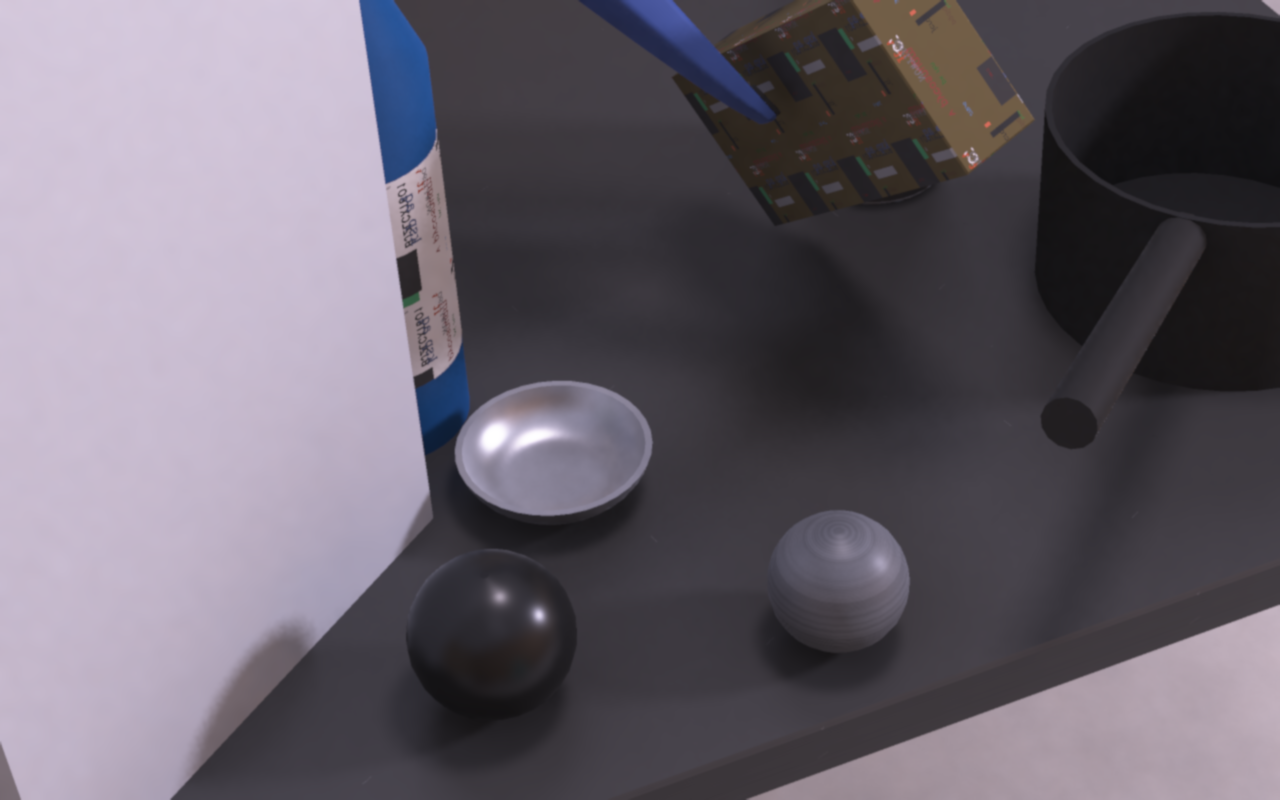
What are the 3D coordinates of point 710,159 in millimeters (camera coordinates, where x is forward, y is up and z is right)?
(1165, 125, 37)

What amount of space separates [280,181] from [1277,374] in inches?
18.50

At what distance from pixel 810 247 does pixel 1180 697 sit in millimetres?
905

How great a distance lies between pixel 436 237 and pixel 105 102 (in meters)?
0.26

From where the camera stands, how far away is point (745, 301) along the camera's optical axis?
3.533 feet

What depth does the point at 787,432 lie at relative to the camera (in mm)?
1006

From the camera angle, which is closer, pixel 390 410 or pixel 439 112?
pixel 390 410

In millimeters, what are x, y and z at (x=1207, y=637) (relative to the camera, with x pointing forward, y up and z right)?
(1916, -203, 484)

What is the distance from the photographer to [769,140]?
100.9cm

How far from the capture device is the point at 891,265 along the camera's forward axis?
1.09m

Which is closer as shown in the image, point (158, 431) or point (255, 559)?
point (158, 431)

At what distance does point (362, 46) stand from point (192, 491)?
0.565 feet

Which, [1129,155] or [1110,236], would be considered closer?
[1110,236]

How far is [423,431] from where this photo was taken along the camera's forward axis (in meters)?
1.00

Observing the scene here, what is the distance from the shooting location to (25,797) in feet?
2.57

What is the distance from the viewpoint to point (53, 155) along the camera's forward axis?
689 mm

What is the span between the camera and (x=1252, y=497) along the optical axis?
0.96 m

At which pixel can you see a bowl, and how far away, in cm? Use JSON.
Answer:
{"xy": [553, 451], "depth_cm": 99.7}
